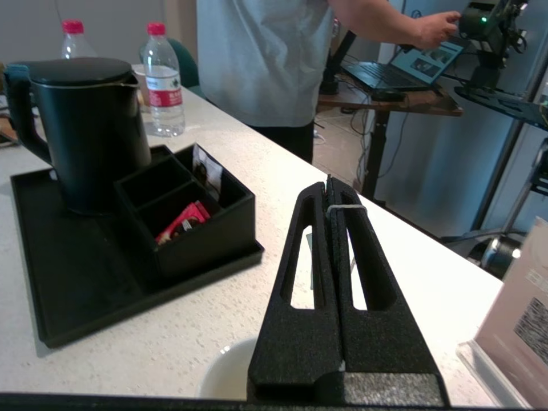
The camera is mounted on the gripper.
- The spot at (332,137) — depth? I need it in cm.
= 276
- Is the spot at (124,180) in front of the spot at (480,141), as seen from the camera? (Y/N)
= Y
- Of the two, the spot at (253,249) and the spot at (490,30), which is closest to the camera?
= spot at (253,249)
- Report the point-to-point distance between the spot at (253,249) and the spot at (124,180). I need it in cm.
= 20
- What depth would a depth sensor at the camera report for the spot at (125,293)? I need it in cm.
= 42
